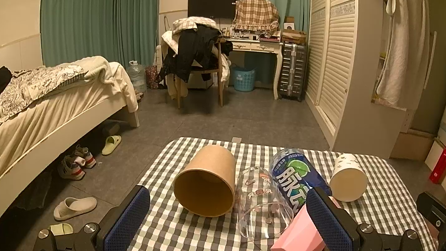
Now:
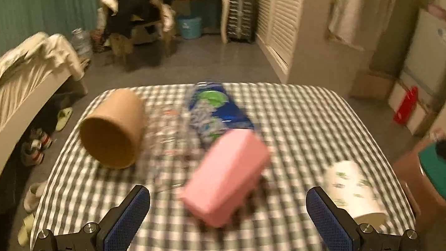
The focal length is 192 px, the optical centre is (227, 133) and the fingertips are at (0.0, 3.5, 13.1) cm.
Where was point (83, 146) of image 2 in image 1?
[167, 189]
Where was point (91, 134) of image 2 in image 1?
[188, 183]
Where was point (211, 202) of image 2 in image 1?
out of view
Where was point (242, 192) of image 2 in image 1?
[323, 245]
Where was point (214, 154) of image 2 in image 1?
[304, 216]
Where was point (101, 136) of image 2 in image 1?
[197, 187]
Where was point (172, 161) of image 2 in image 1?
[256, 216]
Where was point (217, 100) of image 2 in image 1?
[303, 170]
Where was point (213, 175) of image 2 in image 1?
[306, 231]
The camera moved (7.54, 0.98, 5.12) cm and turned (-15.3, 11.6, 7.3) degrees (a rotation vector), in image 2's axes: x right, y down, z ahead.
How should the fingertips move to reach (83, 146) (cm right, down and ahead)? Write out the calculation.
Same point in image 1: (167, 189)
Lens distortion: too large to triangulate
Depth ≈ 21.0 cm
Right of the camera ≈ -19.9 cm
Down from the camera ≈ 1.8 cm
From the fingertips = (right, down, depth) − fingertips = (-19.9, 1.8, 21.0) − (0.0, 3.5, 13.1) = (-19.9, -1.7, 7.9) cm
Is that point where the fingertips would close? no
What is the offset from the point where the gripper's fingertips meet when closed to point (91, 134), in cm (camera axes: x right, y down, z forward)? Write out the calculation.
Same point in image 1: (188, 183)
Lens distortion: too large to triangulate
Depth ≈ 22.2 cm
Right of the camera ≈ -19.3 cm
Down from the camera ≈ 0.1 cm
From the fingertips = (right, down, depth) − fingertips = (-19.3, 0.1, 22.2) − (0.0, 3.5, 13.1) = (-19.3, -3.4, 9.1) cm
Is that point where the fingertips would close? no
